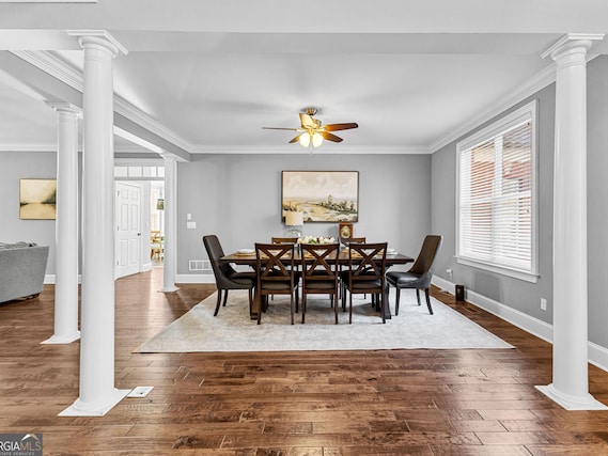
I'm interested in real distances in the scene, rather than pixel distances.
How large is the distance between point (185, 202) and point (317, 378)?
4.93 m

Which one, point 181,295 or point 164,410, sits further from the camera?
point 181,295

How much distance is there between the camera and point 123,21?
217 cm

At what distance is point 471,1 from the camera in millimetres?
2126

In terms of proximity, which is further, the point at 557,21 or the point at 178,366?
the point at 178,366

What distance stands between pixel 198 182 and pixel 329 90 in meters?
3.69

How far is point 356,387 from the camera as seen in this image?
2.44m

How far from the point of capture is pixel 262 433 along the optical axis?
1.94 m

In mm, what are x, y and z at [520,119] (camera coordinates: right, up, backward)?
(2314, 1161, -3755)

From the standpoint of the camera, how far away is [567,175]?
219 cm

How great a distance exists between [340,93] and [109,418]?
3438mm

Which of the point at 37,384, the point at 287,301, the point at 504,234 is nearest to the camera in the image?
the point at 37,384

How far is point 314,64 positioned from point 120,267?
6165 mm

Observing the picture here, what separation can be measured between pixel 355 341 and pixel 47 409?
2327mm

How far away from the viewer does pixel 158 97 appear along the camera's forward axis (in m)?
4.05

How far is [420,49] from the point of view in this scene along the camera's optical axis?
7.78 ft

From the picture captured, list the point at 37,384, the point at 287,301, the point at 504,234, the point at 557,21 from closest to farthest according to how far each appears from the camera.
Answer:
the point at 557,21, the point at 37,384, the point at 504,234, the point at 287,301

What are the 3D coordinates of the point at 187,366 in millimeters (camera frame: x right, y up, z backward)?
(-900, -1078, -2824)

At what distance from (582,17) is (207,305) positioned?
4632 millimetres

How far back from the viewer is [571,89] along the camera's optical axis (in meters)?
2.18

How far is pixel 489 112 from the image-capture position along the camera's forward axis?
4333 mm

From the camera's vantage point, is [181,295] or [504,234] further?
[181,295]

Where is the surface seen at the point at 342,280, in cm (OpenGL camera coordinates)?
(47, -63, -433)
